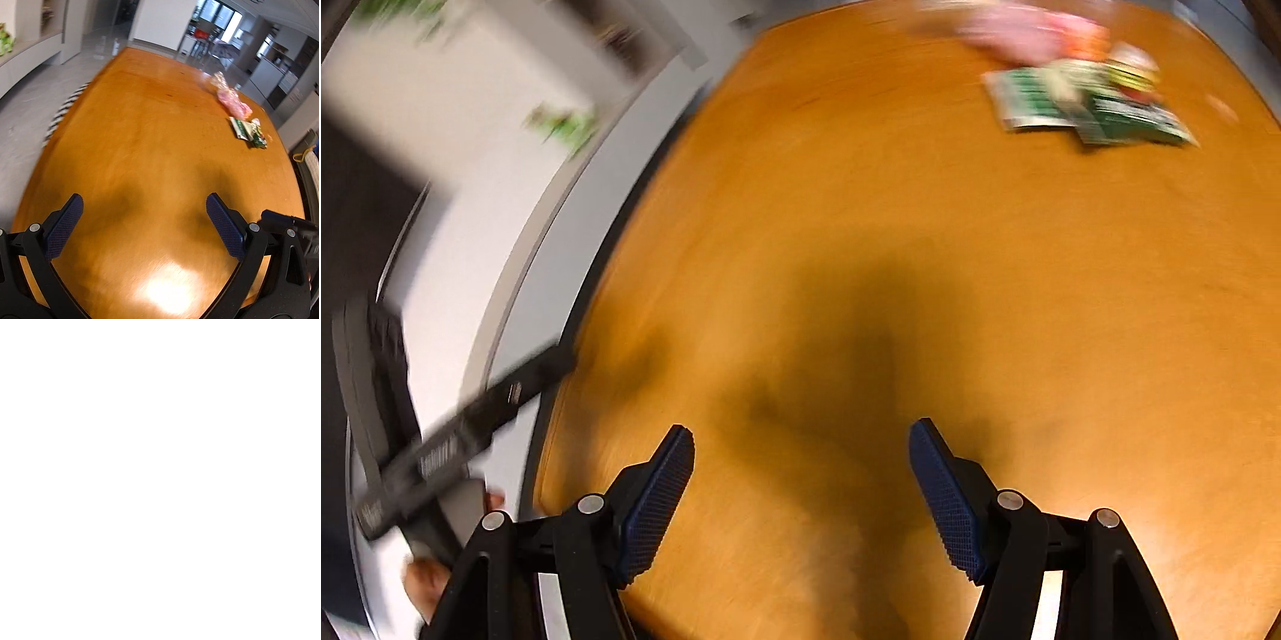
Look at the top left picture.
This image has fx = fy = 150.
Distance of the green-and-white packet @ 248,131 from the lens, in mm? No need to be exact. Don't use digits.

three hundred fifty-three millimetres

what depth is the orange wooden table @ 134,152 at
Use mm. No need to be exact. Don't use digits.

two hundred twenty-two millimetres

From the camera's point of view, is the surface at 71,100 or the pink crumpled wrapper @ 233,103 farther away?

the pink crumpled wrapper @ 233,103

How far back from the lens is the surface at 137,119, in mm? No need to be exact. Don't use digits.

two hundred sixty-one millimetres

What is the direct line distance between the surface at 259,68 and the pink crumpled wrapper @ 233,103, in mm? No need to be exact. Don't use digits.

four thousand three hundred twenty millimetres

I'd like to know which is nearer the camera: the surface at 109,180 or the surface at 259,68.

the surface at 109,180

